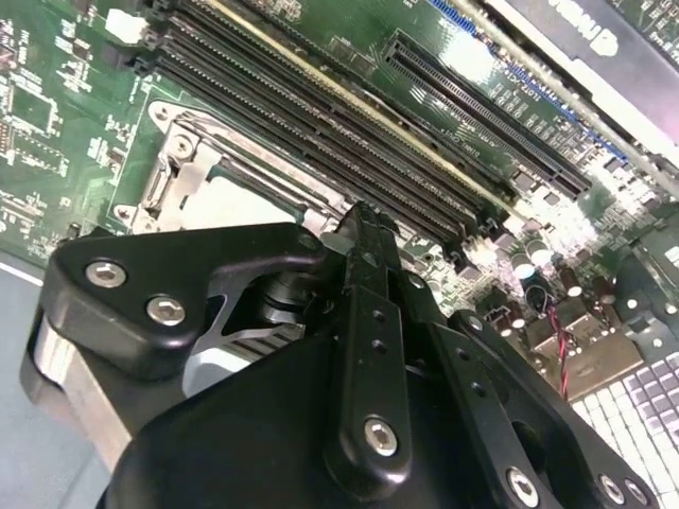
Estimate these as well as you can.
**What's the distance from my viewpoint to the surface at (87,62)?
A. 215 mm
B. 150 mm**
B

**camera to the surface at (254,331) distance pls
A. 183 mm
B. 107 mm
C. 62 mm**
B

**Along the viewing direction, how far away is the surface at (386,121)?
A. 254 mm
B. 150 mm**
B

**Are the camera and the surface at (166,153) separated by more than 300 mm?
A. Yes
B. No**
B

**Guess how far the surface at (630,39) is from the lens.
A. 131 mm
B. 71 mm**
B

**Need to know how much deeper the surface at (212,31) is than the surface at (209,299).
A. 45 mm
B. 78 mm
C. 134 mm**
A

